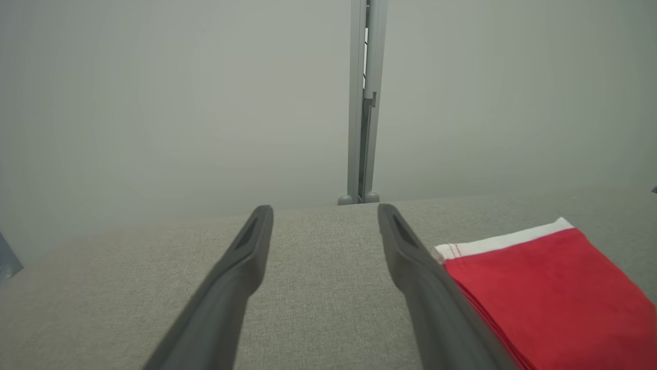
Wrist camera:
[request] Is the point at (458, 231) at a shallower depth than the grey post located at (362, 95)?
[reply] yes
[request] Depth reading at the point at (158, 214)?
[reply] 26.7 inches from the camera.
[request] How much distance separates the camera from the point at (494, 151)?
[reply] Roughly 27.8 inches from the viewpoint.
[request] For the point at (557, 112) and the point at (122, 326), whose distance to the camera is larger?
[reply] The point at (557, 112) is further.
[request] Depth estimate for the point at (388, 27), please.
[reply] Roughly 22.3 inches.
